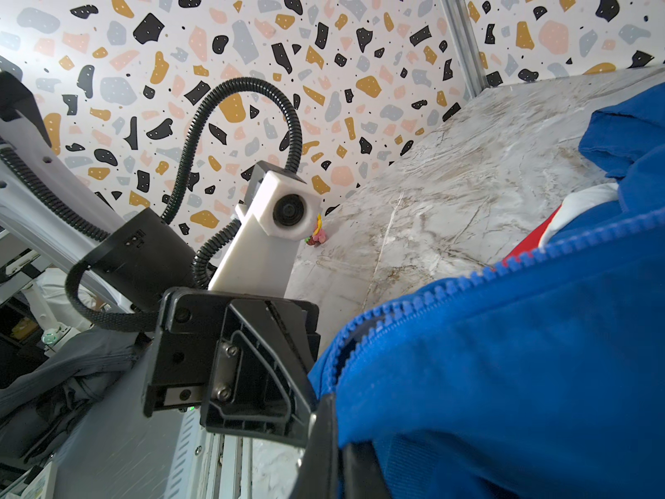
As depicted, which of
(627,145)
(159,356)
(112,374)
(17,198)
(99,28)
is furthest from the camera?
(112,374)

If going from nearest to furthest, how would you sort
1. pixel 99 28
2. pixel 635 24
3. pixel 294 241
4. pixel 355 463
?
pixel 355 463, pixel 294 241, pixel 635 24, pixel 99 28

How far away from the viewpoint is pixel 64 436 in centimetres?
60.6

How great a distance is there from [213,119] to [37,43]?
0.988 feet

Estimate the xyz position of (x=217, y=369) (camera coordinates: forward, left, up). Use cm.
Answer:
(15.0, 6.1, -5.9)

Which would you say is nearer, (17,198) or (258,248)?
(258,248)

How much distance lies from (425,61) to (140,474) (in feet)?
2.979

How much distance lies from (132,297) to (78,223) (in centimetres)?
8.6

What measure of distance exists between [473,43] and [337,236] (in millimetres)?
549

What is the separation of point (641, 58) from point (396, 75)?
42.4cm

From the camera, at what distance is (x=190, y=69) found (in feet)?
1.905

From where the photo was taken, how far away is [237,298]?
16.0cm

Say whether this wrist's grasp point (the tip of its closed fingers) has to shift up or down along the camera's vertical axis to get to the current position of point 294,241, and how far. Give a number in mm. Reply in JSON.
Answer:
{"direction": "up", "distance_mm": 55}

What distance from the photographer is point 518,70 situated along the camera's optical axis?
59.8 centimetres

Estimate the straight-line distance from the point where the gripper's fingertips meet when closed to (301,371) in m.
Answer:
0.035

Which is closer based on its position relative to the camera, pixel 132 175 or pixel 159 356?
pixel 159 356

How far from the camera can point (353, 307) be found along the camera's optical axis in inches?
15.15

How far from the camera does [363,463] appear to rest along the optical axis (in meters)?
0.064

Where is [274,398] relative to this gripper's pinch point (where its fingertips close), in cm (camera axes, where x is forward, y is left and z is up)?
(5.8, 3.2, -2.6)

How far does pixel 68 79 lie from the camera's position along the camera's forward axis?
0.541m

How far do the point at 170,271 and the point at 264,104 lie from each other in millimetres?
530

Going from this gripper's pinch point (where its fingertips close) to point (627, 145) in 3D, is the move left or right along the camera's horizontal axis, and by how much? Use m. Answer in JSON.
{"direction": "right", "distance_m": 0.289}

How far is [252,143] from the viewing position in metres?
0.653

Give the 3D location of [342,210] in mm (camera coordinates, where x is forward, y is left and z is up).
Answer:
(641, -24, 85)

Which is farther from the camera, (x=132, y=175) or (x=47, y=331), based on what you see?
(x=47, y=331)

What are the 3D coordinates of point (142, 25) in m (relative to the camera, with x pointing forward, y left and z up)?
(0.541, 0.363, 0.401)

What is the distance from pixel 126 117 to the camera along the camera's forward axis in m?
0.582
